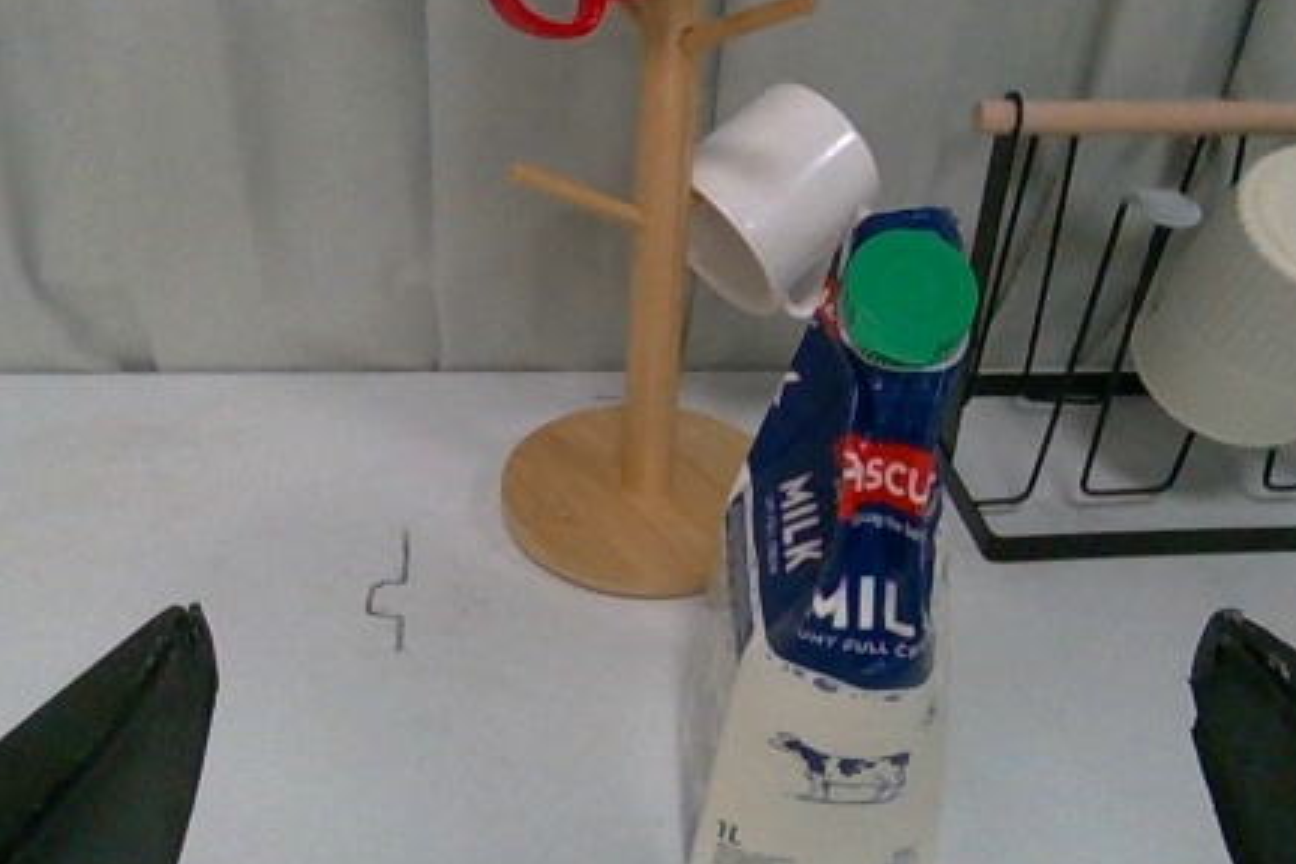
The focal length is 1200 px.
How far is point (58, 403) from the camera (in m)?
0.597
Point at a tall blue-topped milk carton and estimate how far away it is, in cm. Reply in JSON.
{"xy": [817, 676], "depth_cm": 29.3}
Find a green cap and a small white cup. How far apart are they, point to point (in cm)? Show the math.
Green cap: at (910, 289), depth ≈ 26.7 cm
Small white cup: at (784, 175), depth ≈ 45.0 cm
Offset across the image ≈ 5.5 cm
Depth offset = 45.0 − 26.7 = 18.3 cm
Total distance = √(offset across the image² + depth offset²) = √(5.5² + 18.3²) = 19.1 cm
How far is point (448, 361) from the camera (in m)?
0.612
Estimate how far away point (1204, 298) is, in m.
0.448
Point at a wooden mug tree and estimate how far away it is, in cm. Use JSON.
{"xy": [616, 490], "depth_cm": 51.6}
